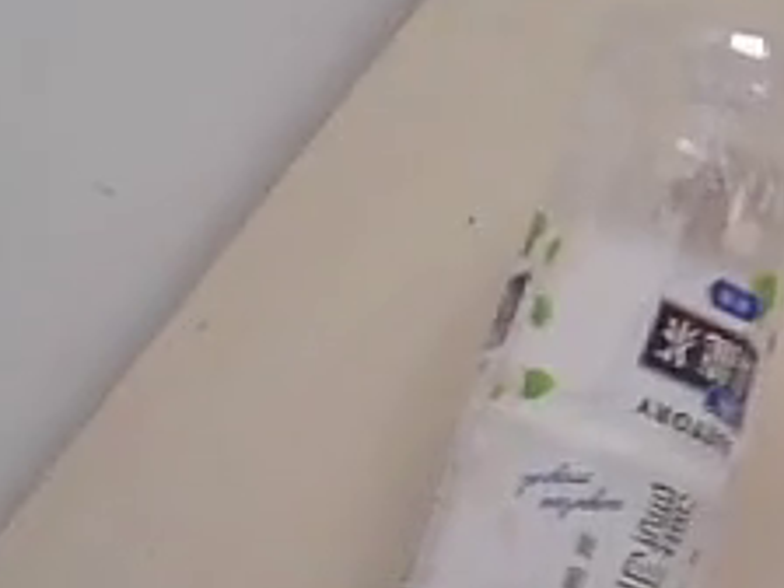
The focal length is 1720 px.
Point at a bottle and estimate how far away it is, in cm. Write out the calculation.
Pixel: (628, 351)
Endpoints: (487, 349), (745, 430)
Apparent size = √((745 − 487)² + (430 − 349)²) = 270 px
Real size ≈ 6.0 cm
Depth = focal length × real size ÷ apparent size = 1720 × 6.0 ÷ 270 = 38.2 cm
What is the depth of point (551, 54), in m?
0.488
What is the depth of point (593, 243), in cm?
38.2
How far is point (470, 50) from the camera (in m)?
0.503
